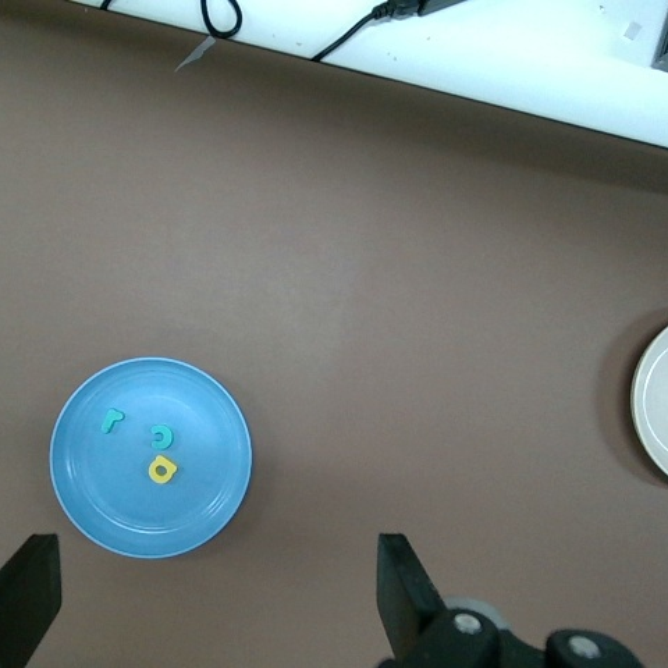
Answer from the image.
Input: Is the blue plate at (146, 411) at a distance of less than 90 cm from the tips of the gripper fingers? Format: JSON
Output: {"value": true}
